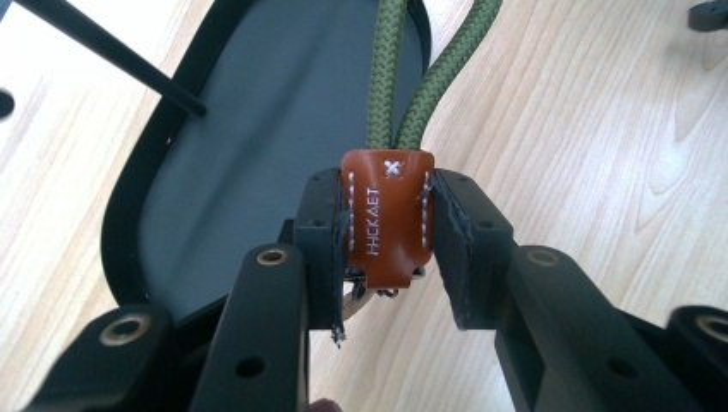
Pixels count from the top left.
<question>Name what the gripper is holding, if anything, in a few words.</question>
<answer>A brown leather tag on green cord</answer>
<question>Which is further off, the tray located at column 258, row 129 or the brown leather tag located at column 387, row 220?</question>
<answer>tray</answer>
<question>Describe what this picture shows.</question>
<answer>A dark gripper holds a brown leather piece attached to a green braided cord, above a dark tray on a light wood-grain surface.</answer>
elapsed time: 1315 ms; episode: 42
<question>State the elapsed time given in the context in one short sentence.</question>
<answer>The elapsed time is 1315 ms.</answer>
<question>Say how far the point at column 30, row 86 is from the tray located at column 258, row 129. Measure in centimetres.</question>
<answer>17.6</answer>
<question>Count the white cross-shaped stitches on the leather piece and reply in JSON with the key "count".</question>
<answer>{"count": 1}</answer>
